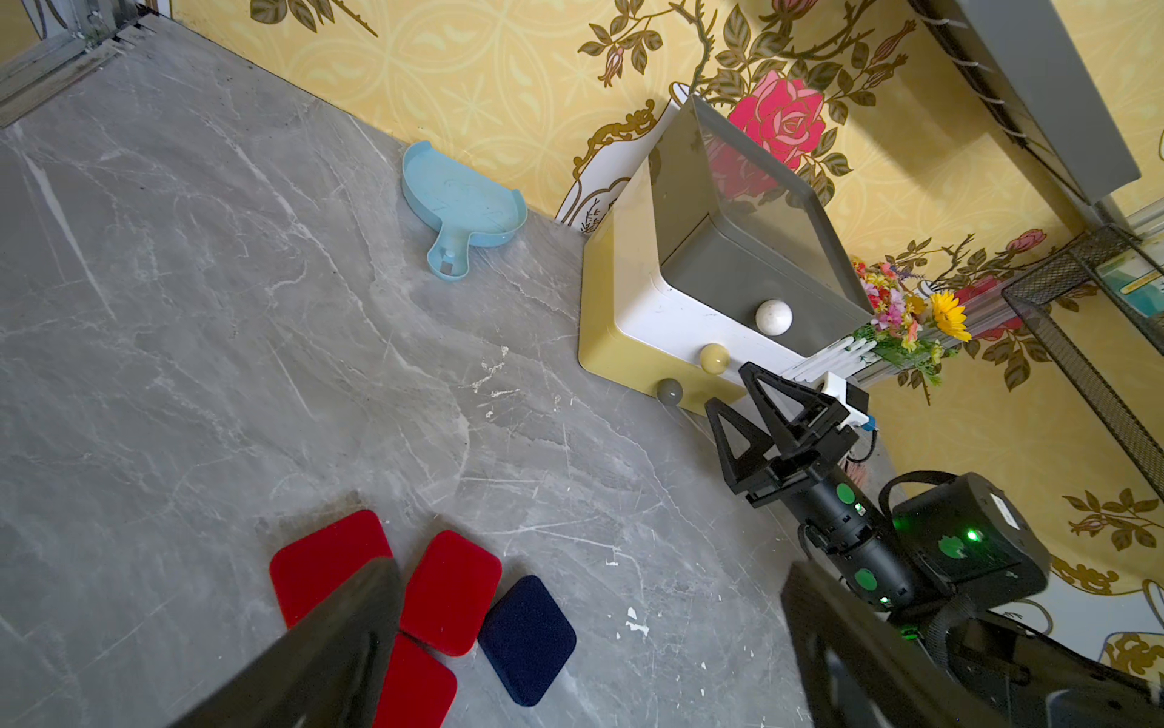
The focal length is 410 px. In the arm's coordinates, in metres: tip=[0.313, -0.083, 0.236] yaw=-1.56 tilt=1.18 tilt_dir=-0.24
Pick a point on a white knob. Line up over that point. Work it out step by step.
White knob: pixel (773, 314)
Spot straight below the gripper: (402, 638)
Error right in the picture ≈ 0.217 m
Error up in the picture ≈ 0.216 m
Picture right, in the arm's axes = (cos(yaw), sin(yaw)) = (cos(-1.56), sin(-1.56)) = (0.011, -1.000)
Picture up, in the arm's axes = (-sin(yaw), cos(yaw)) = (1.000, 0.011)
Move = error right * picture right + error up * picture up = 0.217 * (0.011, -1.000) + 0.216 * (1.000, 0.011) = (0.218, -0.215) m
New position = tip + move = (0.313, -0.083) + (0.218, -0.215) = (0.531, -0.298) m
Distance to move = sqrt(0.218^2 + (-0.215)^2) = 0.306 m
Lined up before the move (within 0.02 m)? 0.306 >= 0.02, so no
